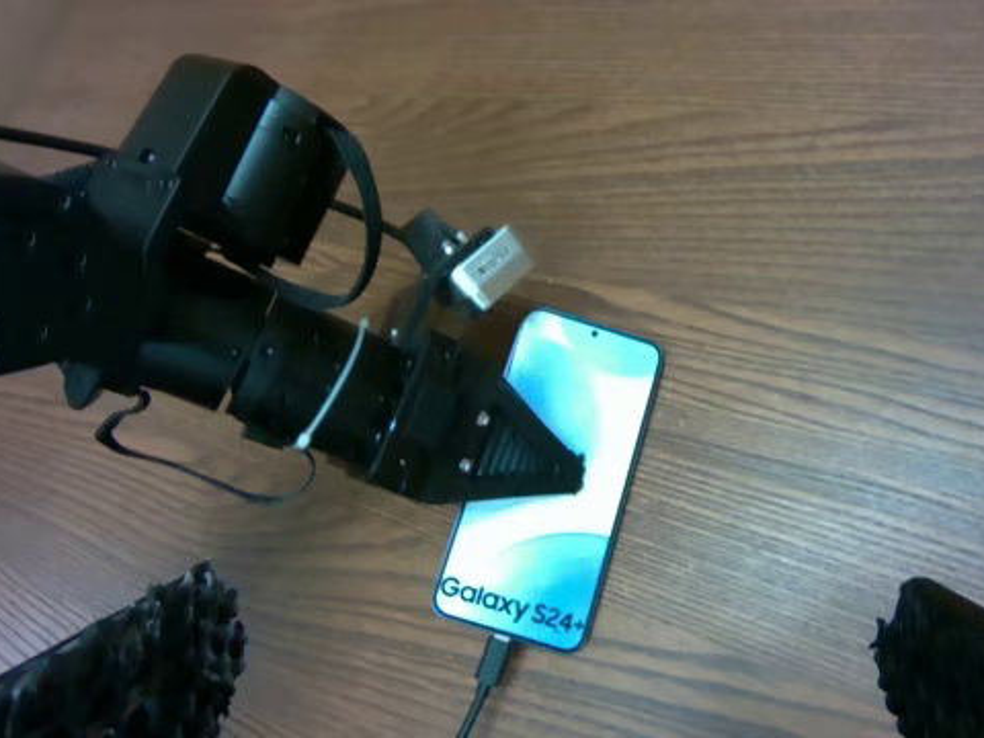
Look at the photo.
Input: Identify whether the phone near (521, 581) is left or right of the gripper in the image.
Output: Left
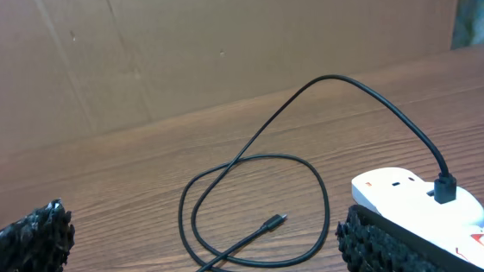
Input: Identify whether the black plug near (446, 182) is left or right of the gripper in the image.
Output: Right
